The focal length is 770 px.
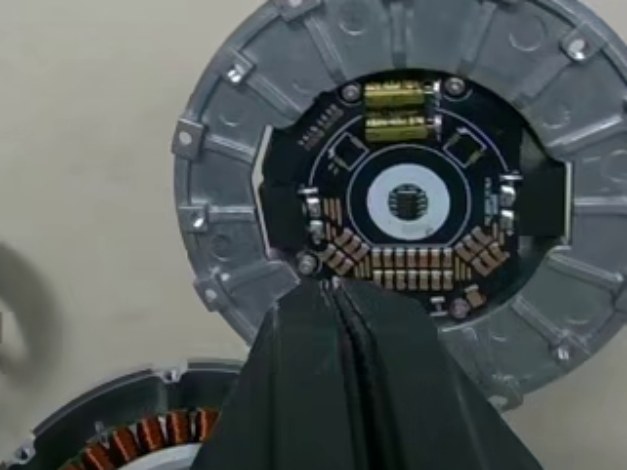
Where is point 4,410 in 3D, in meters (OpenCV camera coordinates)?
(-0.074, 0.042, 0.179)

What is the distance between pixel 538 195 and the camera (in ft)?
0.47

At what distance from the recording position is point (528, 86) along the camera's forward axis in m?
0.13

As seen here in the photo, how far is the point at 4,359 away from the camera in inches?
7.32

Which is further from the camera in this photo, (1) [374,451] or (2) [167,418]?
(2) [167,418]

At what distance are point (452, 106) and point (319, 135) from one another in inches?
0.98

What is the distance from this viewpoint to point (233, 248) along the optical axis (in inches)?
6.06

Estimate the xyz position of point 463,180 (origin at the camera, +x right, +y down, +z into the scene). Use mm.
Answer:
(28, -10, 147)

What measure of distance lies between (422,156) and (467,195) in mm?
11

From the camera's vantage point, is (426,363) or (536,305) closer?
(426,363)

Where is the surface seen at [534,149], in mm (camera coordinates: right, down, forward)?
(39, -15, 141)

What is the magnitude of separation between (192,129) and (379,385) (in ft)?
0.28

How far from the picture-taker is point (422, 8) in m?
0.13

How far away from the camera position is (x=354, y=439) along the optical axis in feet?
0.22

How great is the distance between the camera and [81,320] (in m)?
0.20

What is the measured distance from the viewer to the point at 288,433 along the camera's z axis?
2.57 inches

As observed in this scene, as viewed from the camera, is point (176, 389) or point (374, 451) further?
point (176, 389)

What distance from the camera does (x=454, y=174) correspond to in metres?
0.15

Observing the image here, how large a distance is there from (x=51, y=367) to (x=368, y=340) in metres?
0.13

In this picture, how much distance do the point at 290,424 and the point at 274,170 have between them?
0.09 meters
